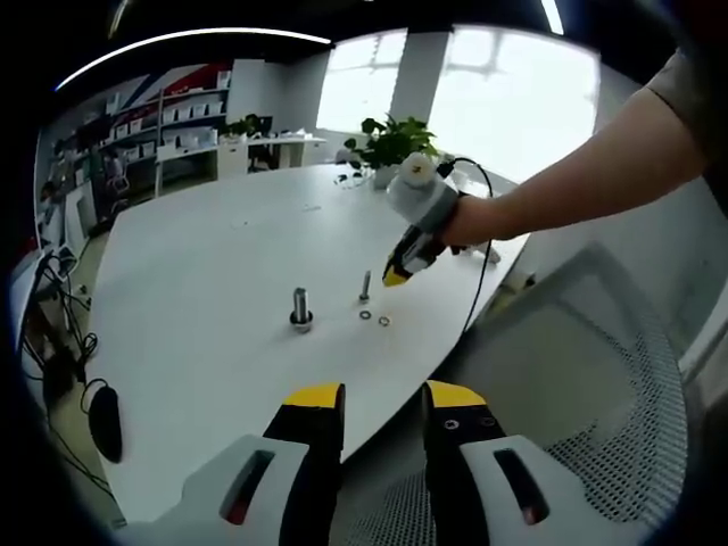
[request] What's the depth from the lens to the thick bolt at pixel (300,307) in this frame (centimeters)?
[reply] ~31.9 cm
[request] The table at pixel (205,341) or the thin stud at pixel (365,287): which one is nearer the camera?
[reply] the table
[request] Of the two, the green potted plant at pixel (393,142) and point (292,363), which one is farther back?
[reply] the green potted plant at pixel (393,142)
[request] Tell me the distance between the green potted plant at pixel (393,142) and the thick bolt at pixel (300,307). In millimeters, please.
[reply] ~898 mm
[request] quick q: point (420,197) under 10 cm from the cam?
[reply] no
